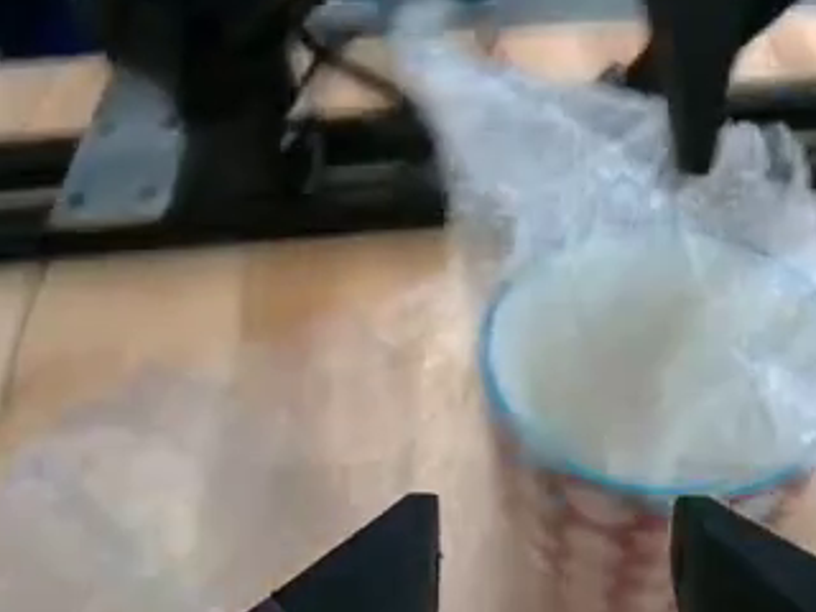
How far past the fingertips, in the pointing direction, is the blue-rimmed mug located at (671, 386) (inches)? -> approximately 3.4 in
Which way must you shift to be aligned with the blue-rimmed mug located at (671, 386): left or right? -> right
